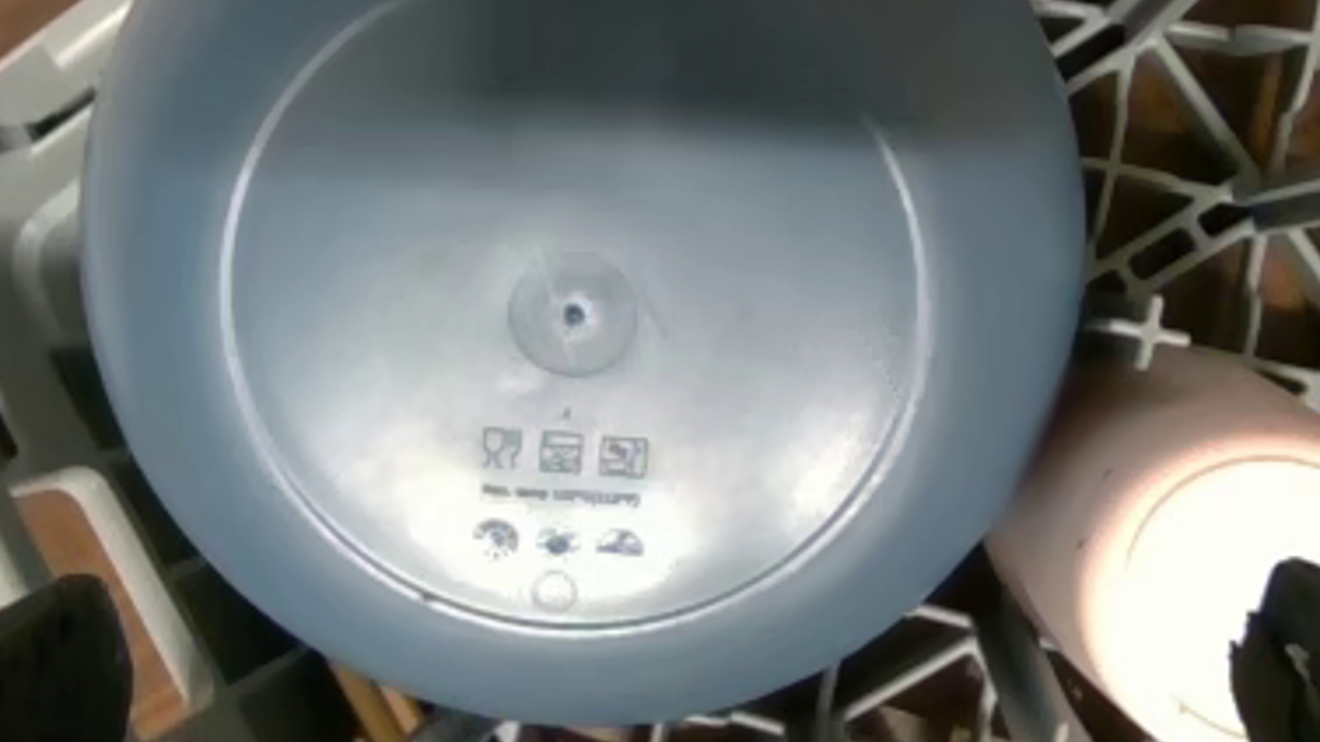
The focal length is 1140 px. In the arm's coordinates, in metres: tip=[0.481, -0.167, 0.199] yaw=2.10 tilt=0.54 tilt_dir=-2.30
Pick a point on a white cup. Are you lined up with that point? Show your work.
White cup: at (1192, 484)
Spot straight below the gripper: (774, 504)
Error right in the picture ≈ 0.067 m
Error up in the picture ≈ 0.006 m
Picture right, in the arm's axes = (cos(yaw), sin(yaw)) = (cos(2.10), sin(2.10)) = (-0.505, 0.863)
Picture up, in the arm's axes = (-sin(yaw), cos(yaw)) = (-0.863, -0.505)
Move = error right × picture right + error up × picture up = 0.067 × (-0.505, 0.863) + 0.006 × (-0.863, -0.505) = (-0.039, 0.055) m
New position = tip + move = (0.481, -0.167) + (-0.039, 0.055) = (0.442, -0.112) m
Length of the move = √((-0.039)² + 0.055²) = 0.067 m
Lined up (within 0.02 m)? 0.067 ≥ 0.02, so no
